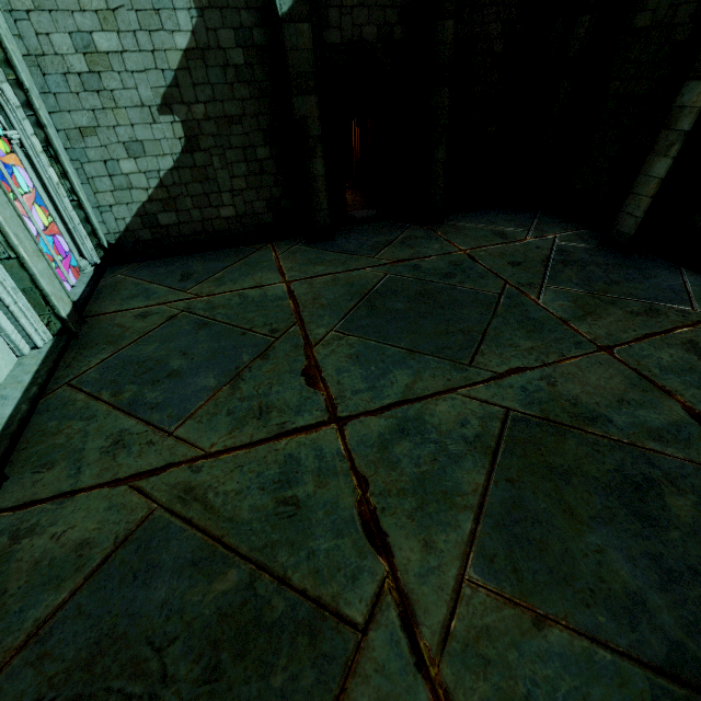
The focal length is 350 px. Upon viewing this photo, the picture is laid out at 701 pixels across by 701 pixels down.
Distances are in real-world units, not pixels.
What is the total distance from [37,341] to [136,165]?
14.8 ft

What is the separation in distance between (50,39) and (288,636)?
1018cm

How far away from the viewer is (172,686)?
260 centimetres

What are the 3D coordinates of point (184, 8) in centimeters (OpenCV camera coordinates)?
(-320, -660, 676)

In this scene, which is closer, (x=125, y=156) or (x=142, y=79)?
(x=142, y=79)

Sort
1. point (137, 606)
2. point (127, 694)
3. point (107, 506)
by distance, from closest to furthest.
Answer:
point (127, 694), point (137, 606), point (107, 506)

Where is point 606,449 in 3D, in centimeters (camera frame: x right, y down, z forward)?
(293, 113, 401)

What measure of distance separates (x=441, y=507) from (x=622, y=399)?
2986 mm

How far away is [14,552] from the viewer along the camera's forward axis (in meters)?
3.38

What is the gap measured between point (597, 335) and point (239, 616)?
6130 millimetres

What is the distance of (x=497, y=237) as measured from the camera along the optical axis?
8.98 meters

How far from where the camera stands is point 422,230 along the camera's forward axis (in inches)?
376

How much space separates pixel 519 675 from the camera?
2.57m

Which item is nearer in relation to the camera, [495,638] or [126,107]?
[495,638]

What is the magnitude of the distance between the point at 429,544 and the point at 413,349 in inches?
115

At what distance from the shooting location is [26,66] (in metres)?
6.56

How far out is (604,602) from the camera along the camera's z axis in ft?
9.48

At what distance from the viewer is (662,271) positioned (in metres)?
7.24

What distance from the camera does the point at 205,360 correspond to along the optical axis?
18.2 ft

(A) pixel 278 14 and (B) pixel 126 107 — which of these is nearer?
(A) pixel 278 14

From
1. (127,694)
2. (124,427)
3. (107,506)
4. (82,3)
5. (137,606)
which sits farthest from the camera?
(82,3)

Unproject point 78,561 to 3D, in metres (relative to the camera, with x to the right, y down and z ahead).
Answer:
(-2.56, 1.99, 3.30)

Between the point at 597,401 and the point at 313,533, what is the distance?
393 cm
